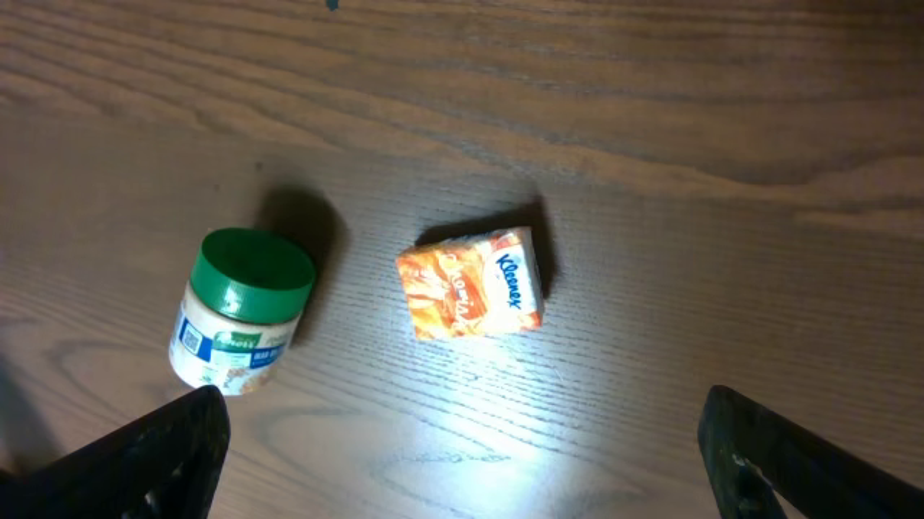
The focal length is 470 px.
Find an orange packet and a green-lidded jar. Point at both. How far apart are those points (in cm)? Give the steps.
Orange packet: at (469, 276), depth ~ 24.5 cm
Green-lidded jar: at (251, 278), depth ~ 25.6 cm
Offset across the image ~ 11.9 cm
Depth offset = 25.6 - 24.5 = 1.1 cm
Straight-line distance = sqrt(offset across the image**2 + depth offset**2) = sqrt(11.9**2 + 1.1**2) = 12.0 cm
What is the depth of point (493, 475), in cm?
31.2
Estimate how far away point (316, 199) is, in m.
0.292
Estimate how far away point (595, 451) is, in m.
0.286
